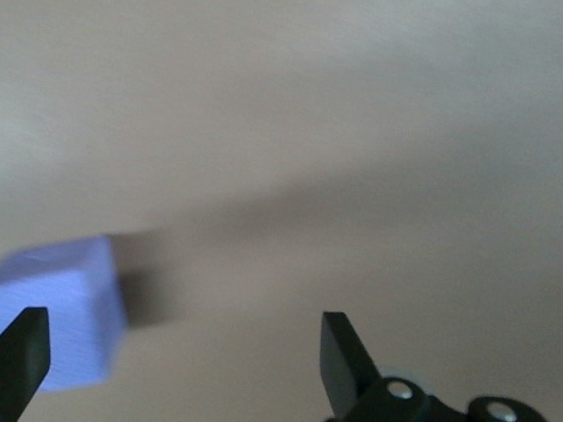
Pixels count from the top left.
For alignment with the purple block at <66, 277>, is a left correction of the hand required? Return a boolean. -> true
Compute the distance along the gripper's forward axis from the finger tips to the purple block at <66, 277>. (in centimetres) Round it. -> 5
